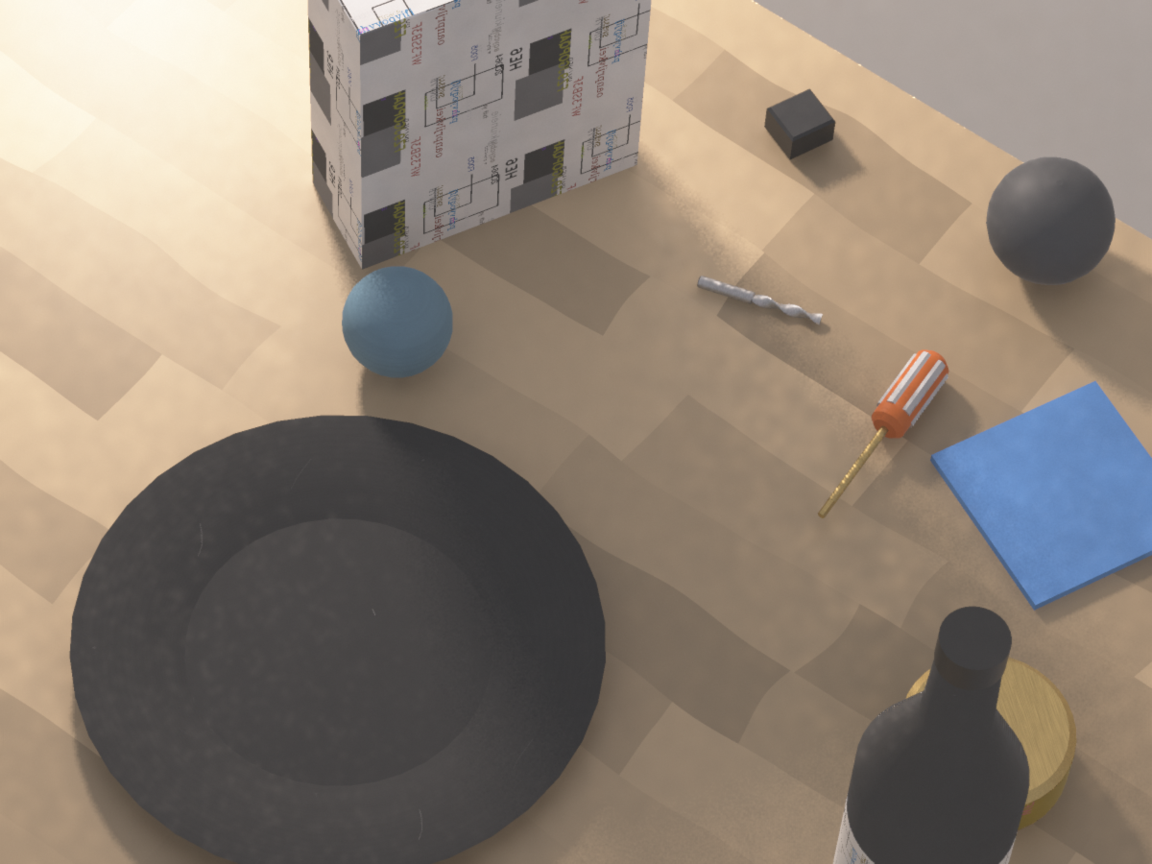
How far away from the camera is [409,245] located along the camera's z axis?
207.6 cm

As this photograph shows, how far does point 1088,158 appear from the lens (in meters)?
2.511

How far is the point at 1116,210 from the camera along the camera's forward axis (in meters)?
2.530

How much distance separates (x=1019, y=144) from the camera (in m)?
2.546

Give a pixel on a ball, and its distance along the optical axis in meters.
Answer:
[1050, 221], 2.034 meters

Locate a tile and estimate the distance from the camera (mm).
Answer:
[1057,492], 2010 mm

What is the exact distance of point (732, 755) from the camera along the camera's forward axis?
192.7 centimetres

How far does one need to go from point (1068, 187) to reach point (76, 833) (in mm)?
603

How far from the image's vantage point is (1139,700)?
1.952m

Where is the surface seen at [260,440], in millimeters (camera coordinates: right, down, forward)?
(-159, 4, 1998)

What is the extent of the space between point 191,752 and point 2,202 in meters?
0.350

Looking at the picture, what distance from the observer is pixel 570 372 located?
2.045 m

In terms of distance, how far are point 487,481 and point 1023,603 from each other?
10.82 inches

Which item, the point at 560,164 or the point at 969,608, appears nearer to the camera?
the point at 969,608

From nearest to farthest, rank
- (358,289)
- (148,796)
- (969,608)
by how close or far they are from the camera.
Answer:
(969,608) < (148,796) < (358,289)

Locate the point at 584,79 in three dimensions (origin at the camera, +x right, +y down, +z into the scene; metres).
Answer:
(0.004, -0.180, 2.029)

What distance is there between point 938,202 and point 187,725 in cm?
50.3

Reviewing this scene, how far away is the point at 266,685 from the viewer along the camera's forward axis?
1.933 metres
